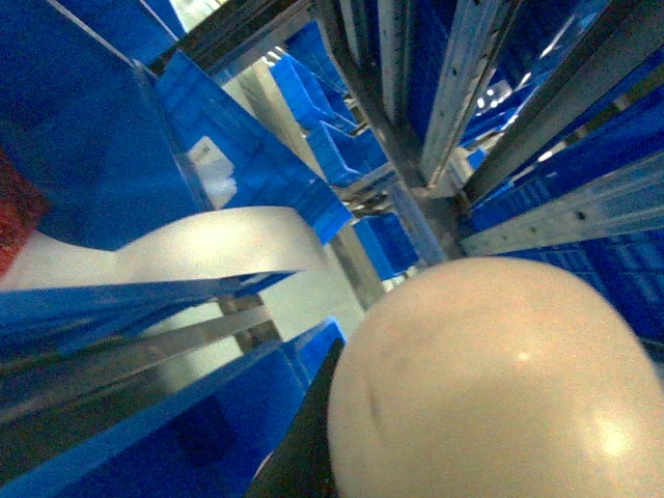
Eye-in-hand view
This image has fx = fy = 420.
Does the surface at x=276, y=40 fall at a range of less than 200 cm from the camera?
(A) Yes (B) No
A
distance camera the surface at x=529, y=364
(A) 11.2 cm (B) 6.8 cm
B
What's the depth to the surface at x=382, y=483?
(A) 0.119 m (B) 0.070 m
B
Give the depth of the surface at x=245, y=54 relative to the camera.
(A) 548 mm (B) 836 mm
B
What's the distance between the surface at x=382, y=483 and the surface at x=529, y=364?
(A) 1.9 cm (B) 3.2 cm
B
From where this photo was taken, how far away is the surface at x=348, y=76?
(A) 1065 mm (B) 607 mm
A
